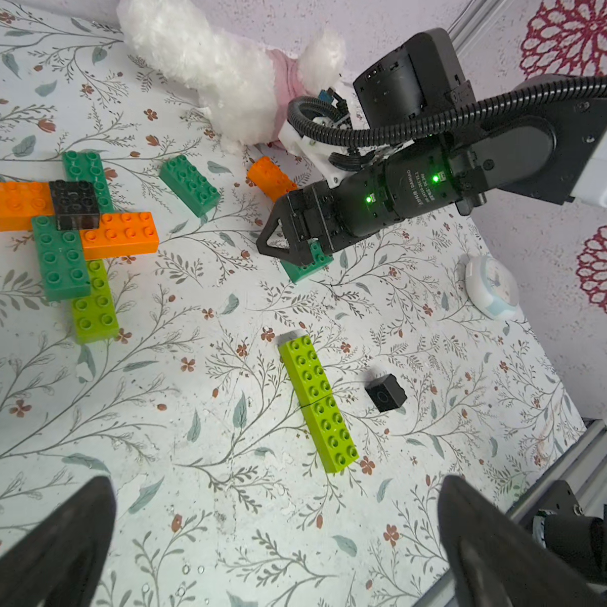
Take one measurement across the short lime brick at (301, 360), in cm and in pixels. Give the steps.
True size ≈ 6.3 cm
Edge pixels: (293, 340), (317, 399)
Size in the image = sqrt((317 - 293)^2 + (399 - 340)^2) = 64 px
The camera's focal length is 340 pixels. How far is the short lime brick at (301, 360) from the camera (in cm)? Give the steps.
Distance from the camera = focal length * true size / size in the image = 340 * 6.3 / 64 = 33.5 cm
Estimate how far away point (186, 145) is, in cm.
42.7
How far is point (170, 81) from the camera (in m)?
0.461
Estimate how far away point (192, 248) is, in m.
0.373
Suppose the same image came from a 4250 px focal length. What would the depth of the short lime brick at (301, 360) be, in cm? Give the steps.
Distance from the camera = focal length * true size / size in the image = 4250 * 6.3 / 64 = 418.4 cm
